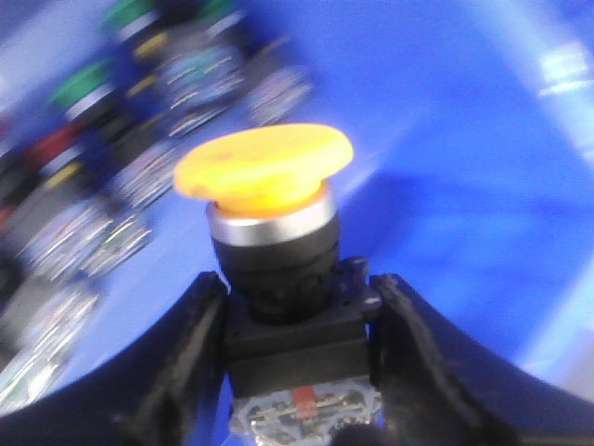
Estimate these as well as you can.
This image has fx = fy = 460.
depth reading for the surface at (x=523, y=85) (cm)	16.5
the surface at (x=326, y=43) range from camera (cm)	23.0
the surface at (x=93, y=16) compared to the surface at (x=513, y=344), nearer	surface at (x=513, y=344)
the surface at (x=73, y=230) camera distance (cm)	22.8
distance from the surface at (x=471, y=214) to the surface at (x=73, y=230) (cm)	20.9
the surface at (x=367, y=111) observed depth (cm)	25.2
